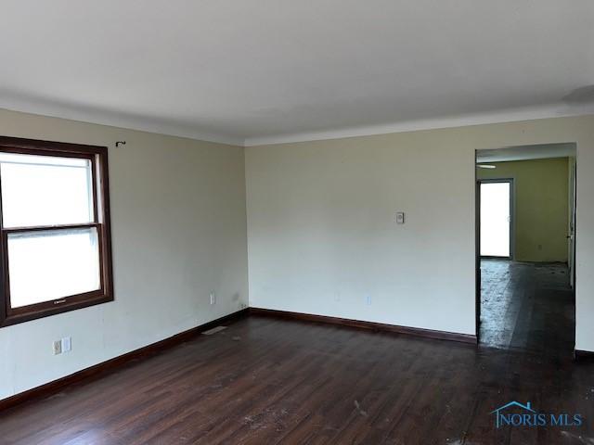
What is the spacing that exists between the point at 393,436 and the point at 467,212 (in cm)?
260

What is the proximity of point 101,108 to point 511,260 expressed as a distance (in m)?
9.36

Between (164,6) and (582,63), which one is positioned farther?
(582,63)

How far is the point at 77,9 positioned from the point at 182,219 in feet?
10.7

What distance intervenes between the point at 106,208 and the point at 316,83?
7.59ft

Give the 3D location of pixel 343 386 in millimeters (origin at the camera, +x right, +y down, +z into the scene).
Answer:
(389, 1360, 3633)

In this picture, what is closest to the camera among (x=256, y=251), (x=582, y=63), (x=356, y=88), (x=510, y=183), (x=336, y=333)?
(x=582, y=63)

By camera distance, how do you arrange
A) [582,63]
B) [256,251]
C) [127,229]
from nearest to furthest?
[582,63], [127,229], [256,251]

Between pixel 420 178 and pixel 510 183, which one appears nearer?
pixel 420 178

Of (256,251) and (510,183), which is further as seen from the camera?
(510,183)

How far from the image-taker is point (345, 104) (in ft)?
12.5

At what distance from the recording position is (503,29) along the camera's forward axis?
2.14 meters

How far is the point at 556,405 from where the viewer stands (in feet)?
10.5

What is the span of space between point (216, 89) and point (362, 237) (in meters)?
2.72

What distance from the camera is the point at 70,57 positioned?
8.02 ft

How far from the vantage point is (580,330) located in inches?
162

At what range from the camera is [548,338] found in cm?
471

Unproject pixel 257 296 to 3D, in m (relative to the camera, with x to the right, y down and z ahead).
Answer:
(-0.55, 1.02, 6.05)

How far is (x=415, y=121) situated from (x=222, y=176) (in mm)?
2435

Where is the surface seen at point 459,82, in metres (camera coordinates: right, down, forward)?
(1.16, -1.00, 3.12)

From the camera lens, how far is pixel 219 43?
7.48ft

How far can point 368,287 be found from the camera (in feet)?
17.2

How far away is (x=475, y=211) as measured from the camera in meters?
4.61
